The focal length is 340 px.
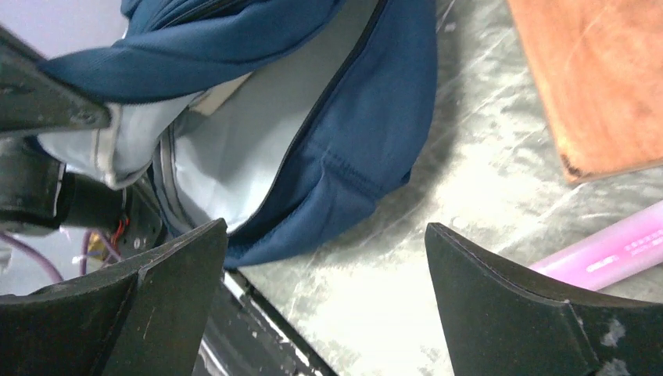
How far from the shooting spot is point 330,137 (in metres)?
0.189

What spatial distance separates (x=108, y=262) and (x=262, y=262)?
0.306m

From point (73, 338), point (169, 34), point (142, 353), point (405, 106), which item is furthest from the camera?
point (405, 106)

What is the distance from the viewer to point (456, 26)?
0.245 m

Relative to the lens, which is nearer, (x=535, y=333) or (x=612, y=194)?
(x=535, y=333)

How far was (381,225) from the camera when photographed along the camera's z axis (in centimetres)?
24.3

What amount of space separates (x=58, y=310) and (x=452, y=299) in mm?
105

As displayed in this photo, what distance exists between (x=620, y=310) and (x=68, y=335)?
0.092m

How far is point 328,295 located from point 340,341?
0.033m

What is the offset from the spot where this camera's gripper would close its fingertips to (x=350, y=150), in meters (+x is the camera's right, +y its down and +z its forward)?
(0.013, -0.039, 0.042)

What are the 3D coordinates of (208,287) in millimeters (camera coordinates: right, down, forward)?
(-49, 38, 129)

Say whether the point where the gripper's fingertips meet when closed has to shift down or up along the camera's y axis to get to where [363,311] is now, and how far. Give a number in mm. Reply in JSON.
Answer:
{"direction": "down", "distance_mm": 69}

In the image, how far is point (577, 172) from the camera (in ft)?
0.585

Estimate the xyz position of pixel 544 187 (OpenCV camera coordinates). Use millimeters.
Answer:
(120, 1, 196)

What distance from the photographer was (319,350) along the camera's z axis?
0.249 metres

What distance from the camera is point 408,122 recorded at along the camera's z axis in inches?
7.79

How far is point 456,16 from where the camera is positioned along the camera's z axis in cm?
24.6

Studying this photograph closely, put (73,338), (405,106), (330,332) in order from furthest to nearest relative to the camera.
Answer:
(330,332) → (405,106) → (73,338)

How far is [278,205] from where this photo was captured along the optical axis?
0.209 m

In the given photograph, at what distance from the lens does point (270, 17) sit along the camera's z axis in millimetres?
174

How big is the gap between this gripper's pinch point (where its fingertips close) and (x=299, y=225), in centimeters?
5.3

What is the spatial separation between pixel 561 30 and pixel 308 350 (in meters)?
0.270

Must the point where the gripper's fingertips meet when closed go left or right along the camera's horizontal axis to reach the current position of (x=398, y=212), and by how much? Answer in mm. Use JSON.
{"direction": "right", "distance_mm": 48}

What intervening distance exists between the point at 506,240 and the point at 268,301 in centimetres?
19.0

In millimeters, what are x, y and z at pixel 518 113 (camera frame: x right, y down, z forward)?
(114, -46, 211)

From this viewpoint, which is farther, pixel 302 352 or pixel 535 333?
pixel 302 352
